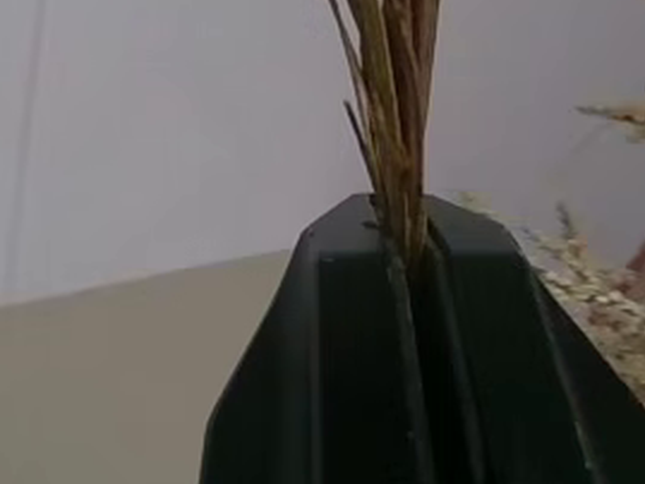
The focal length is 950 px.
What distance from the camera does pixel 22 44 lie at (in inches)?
22.90

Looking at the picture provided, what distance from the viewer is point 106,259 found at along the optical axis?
27.37 inches

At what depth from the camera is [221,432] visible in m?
0.069

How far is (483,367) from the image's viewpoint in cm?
7.0

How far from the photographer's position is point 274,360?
2.83 inches

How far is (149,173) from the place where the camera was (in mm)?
698

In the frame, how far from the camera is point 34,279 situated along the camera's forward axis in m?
0.653

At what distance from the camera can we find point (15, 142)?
60.4 cm
